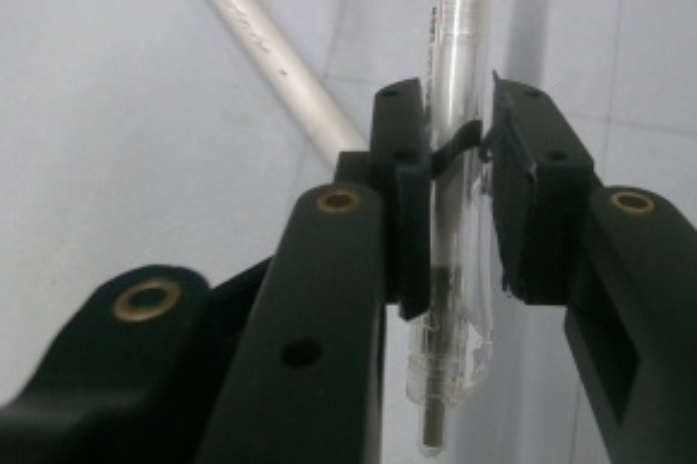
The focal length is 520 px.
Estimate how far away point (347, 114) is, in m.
0.171
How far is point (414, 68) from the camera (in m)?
0.173
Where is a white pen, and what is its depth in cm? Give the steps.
Location: (246, 32)
Opposite edges: (234, 33), (264, 10)
Size in pixels = sqrt((264 - 234)**2 + (33 - 10)**2) = 38 px
Real size ~ 1.3 cm
Depth = focal length * real size / size in pixels = 520 * 1.3 / 38 = 17.8 cm
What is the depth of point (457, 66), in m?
0.095
